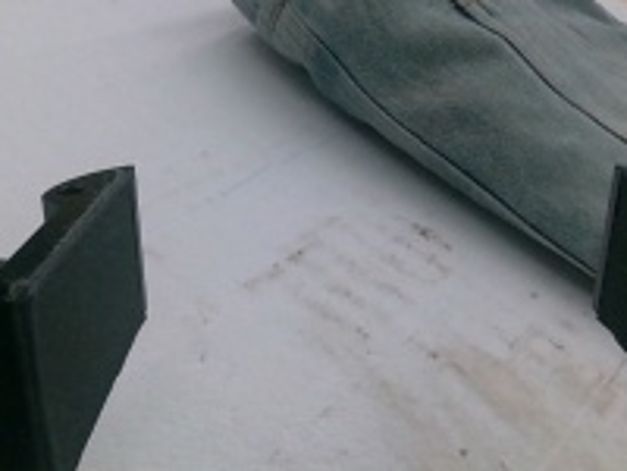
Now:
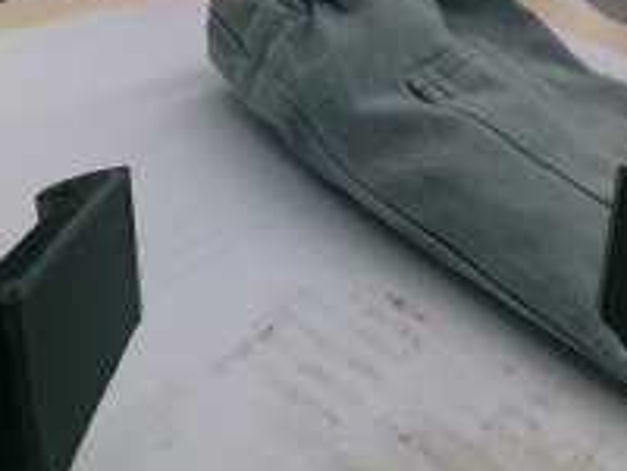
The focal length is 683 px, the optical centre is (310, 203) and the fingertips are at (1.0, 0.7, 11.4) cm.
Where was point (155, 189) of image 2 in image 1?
[180, 123]
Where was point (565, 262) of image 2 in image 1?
[590, 198]
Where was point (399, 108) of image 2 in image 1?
[431, 38]
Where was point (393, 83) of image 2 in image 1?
[426, 8]
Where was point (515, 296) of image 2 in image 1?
[539, 229]
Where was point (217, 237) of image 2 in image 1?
[244, 167]
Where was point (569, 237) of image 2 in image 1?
[595, 174]
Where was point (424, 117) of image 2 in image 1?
[456, 49]
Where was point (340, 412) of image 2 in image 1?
[370, 330]
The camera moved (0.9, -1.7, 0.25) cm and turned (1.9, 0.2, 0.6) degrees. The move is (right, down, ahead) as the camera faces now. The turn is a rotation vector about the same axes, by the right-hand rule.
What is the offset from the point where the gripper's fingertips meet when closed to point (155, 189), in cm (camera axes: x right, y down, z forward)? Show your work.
Match in image 1: (180, 123)
Lens distortion: small
Corrected for the turn = (180, 123) rotated by (-1.9, -0.2, -0.6) degrees = (177, 147)
Disparity in y = 147 - 189 = -42 px
Pixels from centre = 147 - 203 = -56 px
Depth = (focal length * move down - pixels from centre * move ahead) / disparity = (683 * (-1.7) - (-56) * 0.25) / (-42) = (-1161.1 - (-14)) / (-42) = -1147.1 / (-42) = 27.3 cm
Right of the camera = (x - centre x) * depth / focal length = (155 - 310) * 27.3 / 683 = -6.2 cm
Down from the camera = (y - centre y) * depth / focal length = (189 - 203) * 27.3 / 683 = -0.6 cm
From the fingertips = (right, down, depth) - fingertips = (-6.2, -0.6, 27.3) - (1.0, 0.7, 11.4) = (-7.2, -1.3, 15.9) cm
If I closed now, would that point be between the fingertips? no
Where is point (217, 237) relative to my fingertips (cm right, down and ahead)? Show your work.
Match in image 1: (244, 167)
Lens distortion: small
Corrected for the turn = (244, 167) rotated by (-1.9, -0.2, -0.6) degrees = (241, 190)
Disparity in y = 190 - 237 = -47 px
Pixels from centre = 190 - 203 = -13 px
Depth = (focal length * move down - pixels from centre * move ahead) / disparity = (683 * (-1.7) - (-13) * 0.25) / (-47) = (-1161.1 - (-3.25)) / (-47) = -1157.85 / (-47) = 24.6 cm
Right of the camera = (x - centre x) * depth / focal length = (217 - 310) * 24.6 / 683 = -3.3 cm
Down from the camera = (y - centre y) * depth / focal length = (237 - 203) * 24.6 / 683 = 1.2 cm
From the fingertips = (right, down, depth) - fingertips = (-3.3, 1.2, 24.6) - (1.0, 0.7, 11.4) = (-4.3, 0.5, 13.2) cm
If I closed now, would that point be between the fingertips? no
